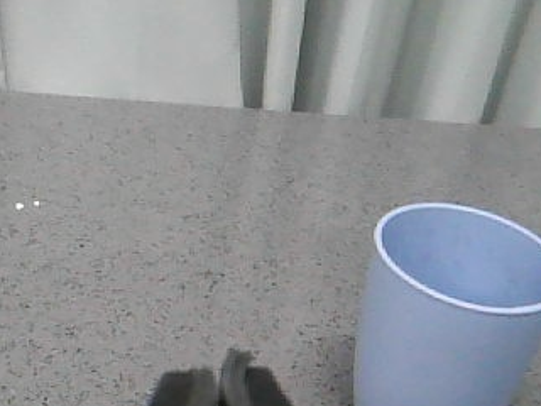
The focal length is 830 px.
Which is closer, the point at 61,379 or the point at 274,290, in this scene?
the point at 61,379

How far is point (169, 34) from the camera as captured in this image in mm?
664

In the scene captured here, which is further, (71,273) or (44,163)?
(44,163)

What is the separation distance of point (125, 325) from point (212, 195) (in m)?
0.156

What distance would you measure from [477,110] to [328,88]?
0.135 m

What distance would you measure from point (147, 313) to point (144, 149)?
7.69 inches

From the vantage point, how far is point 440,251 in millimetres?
387

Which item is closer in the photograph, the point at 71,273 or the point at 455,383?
the point at 455,383

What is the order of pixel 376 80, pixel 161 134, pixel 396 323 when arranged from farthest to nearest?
pixel 376 80 > pixel 161 134 > pixel 396 323

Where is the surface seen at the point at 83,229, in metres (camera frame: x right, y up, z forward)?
(-0.117, -0.016, 0.511)

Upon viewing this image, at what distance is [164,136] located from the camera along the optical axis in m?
0.638

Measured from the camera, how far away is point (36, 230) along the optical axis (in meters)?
0.501

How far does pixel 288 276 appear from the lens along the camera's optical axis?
499 mm

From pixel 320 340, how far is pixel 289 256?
0.082 m

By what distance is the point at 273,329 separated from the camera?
0.453m

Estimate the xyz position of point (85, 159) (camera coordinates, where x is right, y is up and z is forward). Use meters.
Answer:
(-0.133, 0.031, 0.587)

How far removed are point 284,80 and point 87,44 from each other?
0.552 ft

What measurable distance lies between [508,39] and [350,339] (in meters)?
0.394

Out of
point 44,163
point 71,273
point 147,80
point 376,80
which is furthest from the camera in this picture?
point 376,80

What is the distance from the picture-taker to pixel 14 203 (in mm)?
524

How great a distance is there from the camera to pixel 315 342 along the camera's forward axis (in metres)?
0.449

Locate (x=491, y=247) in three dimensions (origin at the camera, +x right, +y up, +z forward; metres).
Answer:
(0.098, -0.020, 0.379)

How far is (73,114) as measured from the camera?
0.649 m
